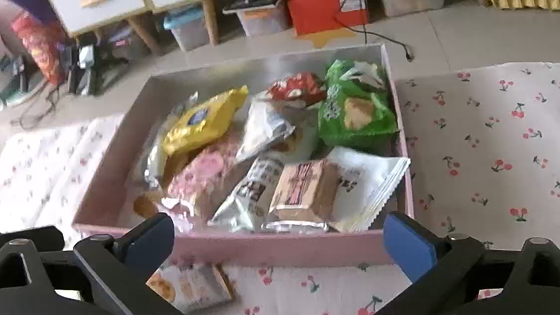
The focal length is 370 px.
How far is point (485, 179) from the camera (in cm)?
24.3
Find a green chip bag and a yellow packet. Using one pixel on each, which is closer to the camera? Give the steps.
Green chip bag: pixel (357, 118), depth ≈ 25.4 cm
Yellow packet: pixel (208, 119), depth ≈ 30.0 cm
Compare the depths: 25.4 < 30.0
Answer: green chip bag
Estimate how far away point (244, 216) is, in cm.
24.4
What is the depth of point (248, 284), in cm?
23.5
